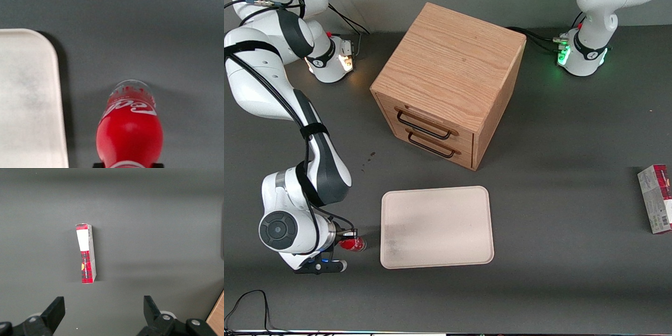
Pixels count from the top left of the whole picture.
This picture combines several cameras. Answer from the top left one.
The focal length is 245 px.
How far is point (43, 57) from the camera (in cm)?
26.0
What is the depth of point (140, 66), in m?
0.270
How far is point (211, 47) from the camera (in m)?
0.269
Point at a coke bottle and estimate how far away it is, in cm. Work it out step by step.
Pixel: (128, 134)
Edge pixels: (99, 156), (159, 156)
Size in pixels = 159 - 99 = 60 px
Physical size ≈ 4.0 cm
Depth = focal length · physical size / size in pixels = 245 · 4.0 / 60 = 16.3 cm
